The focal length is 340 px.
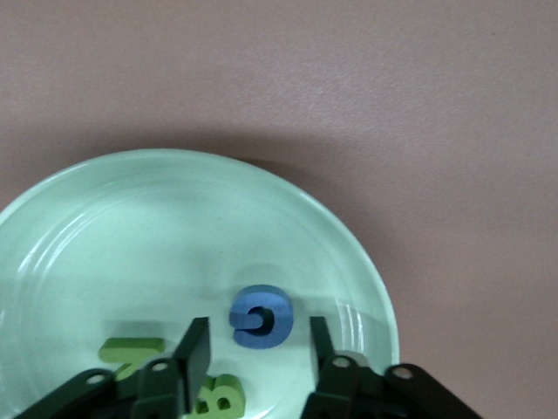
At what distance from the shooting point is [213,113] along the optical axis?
0.493ft

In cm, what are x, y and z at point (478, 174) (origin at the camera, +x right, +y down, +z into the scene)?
(9.3, -1.7, 15.8)

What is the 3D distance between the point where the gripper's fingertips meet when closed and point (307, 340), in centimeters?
2.6

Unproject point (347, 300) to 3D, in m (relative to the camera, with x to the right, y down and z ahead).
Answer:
(0.032, 0.043, 0.162)

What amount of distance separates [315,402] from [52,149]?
152 mm

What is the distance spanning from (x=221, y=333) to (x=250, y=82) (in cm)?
12.2

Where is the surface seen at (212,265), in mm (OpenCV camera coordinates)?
(-33, 26, 163)

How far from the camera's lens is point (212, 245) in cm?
16.1

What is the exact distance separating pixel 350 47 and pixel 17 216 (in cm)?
15.6

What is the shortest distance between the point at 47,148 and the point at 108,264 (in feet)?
0.20

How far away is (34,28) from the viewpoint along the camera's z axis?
14.1cm

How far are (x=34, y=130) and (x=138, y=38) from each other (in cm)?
6.3

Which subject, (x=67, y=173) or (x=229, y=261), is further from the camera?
(x=229, y=261)

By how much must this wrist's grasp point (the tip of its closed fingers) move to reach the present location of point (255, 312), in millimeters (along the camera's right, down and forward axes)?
(-2, -10, 0)

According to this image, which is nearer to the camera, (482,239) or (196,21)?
(196,21)

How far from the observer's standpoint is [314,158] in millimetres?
156

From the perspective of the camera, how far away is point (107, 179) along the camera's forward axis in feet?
0.45

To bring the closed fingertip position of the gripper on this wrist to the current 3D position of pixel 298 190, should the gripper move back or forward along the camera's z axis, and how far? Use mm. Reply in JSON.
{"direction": "back", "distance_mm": 29}

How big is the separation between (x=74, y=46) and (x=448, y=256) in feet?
0.65

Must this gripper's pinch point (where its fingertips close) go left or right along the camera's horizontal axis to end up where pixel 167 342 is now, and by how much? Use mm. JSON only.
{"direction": "left", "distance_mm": 47}

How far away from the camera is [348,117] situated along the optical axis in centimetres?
15.2

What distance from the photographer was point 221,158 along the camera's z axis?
13.0 centimetres

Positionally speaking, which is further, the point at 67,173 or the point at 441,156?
the point at 441,156

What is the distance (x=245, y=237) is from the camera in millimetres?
160

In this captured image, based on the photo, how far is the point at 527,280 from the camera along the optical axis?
0.559ft
